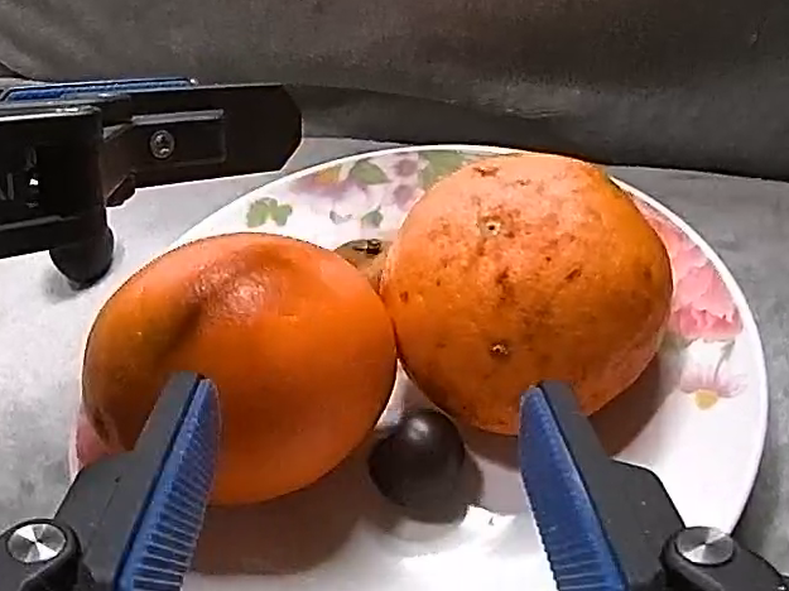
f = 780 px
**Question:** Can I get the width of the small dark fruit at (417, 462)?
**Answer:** 2.4cm

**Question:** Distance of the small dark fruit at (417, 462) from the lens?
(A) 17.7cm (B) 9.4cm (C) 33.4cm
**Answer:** (A)

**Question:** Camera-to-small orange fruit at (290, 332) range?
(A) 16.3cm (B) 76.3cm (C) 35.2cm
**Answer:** (A)

